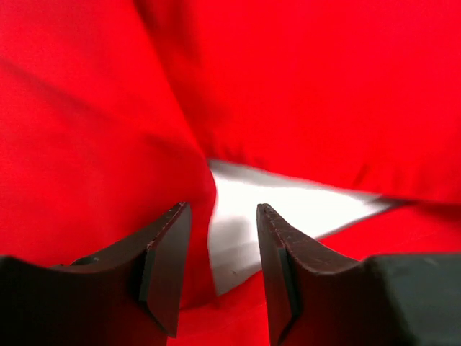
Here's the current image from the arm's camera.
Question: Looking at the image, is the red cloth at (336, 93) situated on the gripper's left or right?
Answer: Right, no doubt.

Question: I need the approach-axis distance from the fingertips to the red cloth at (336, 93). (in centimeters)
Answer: 5.8 cm.

